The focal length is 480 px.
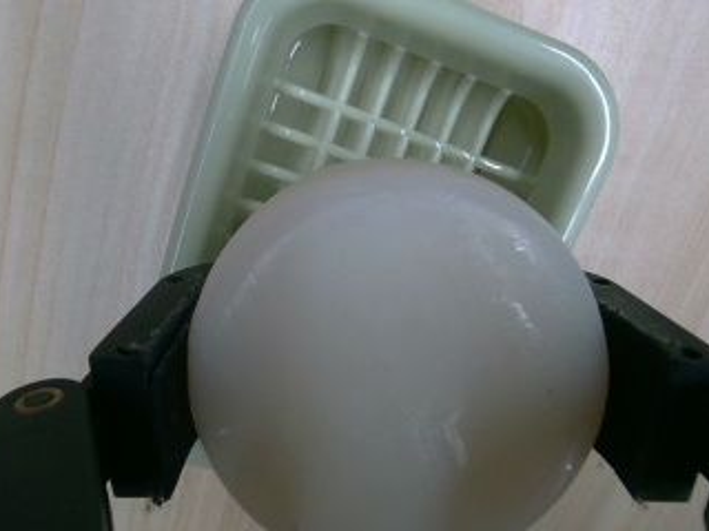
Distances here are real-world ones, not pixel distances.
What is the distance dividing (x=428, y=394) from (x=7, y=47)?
0.456 feet

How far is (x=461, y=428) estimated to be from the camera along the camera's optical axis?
70 millimetres

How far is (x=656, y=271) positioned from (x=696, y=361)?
3.48 inches

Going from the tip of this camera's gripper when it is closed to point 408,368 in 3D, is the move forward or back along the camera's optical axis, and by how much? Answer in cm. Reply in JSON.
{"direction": "back", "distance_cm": 4.5}

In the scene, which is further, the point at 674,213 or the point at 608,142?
the point at 674,213

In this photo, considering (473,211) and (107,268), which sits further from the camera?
(107,268)

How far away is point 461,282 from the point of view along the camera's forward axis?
0.068 m

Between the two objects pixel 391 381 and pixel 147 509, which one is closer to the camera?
pixel 391 381

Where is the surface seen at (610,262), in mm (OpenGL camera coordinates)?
(75, 1, -143)

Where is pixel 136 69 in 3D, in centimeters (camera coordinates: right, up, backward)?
(-5.8, 5.2, -12.6)

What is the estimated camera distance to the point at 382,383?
6.9cm

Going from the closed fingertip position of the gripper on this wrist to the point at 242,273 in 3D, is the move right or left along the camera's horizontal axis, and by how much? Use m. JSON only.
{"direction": "left", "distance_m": 0.022}

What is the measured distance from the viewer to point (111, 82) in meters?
0.127

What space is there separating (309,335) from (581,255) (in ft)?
0.342

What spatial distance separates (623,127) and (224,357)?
0.123m

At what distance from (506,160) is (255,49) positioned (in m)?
0.068

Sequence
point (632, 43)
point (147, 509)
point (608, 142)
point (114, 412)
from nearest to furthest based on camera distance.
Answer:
point (114, 412)
point (608, 142)
point (632, 43)
point (147, 509)

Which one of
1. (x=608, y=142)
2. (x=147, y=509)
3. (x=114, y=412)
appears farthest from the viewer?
(x=147, y=509)

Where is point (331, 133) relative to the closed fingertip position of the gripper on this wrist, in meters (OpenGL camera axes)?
(-0.012, 0.040, -0.005)

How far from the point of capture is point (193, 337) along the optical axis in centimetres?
7.3

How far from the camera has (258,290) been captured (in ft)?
0.225

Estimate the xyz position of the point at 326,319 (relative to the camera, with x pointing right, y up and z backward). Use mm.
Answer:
(-4, -8, -68)

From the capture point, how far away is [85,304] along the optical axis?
0.144 m

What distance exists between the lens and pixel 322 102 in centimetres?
11.7

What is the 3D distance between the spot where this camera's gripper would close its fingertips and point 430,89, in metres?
0.051

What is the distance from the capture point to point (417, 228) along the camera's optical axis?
68mm
